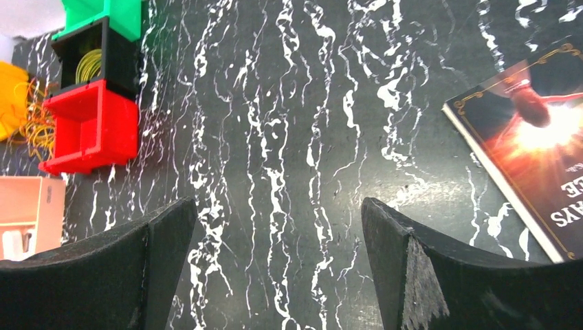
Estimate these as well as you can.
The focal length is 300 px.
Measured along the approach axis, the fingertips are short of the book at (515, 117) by 16 centimeters.
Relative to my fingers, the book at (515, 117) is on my right.
